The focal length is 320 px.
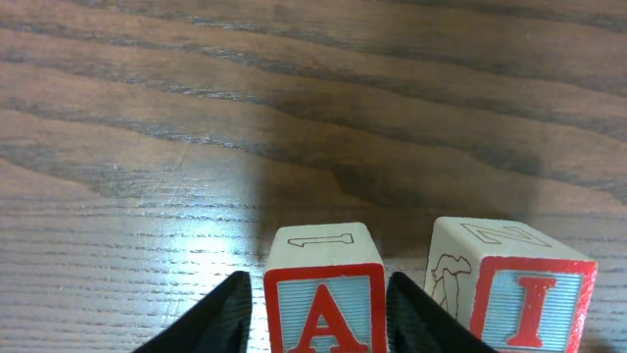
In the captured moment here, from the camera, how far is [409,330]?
0.241 feet

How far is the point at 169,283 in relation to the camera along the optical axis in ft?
0.357

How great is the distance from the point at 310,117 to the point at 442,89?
42 millimetres

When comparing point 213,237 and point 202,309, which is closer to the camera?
point 202,309

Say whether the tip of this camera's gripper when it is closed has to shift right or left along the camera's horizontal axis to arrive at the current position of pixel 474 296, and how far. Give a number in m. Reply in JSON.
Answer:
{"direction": "right", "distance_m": 0.040}

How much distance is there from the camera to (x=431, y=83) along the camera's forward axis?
0.098m

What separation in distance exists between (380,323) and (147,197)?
0.081 metres

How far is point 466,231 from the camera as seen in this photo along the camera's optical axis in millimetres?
91

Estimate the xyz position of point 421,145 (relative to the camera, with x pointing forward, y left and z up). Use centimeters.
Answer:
(10.1, -3.3, 1.0)

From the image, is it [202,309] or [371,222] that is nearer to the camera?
[202,309]

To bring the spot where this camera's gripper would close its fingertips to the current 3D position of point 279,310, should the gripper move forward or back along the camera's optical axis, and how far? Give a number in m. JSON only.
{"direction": "back", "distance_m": 0.018}

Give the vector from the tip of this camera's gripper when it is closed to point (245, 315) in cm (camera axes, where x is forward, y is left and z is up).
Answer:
(-0.1, 2.0, -0.7)

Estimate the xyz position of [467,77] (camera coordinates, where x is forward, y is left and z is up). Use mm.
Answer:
(97, -47, 30)

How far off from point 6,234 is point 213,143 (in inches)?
3.04

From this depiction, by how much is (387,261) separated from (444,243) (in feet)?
0.067

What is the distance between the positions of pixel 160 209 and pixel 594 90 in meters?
0.143

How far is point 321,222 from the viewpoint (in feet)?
0.346

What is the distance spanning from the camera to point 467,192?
10.4 cm

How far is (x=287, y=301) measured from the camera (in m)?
0.077

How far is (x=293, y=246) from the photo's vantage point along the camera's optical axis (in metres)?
0.088

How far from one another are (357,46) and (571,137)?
0.245 feet

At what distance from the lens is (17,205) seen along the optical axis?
0.339ft

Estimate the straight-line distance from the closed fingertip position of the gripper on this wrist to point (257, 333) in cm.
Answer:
3.4

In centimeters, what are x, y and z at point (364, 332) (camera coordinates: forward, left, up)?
(7.9, -1.2, -3.9)
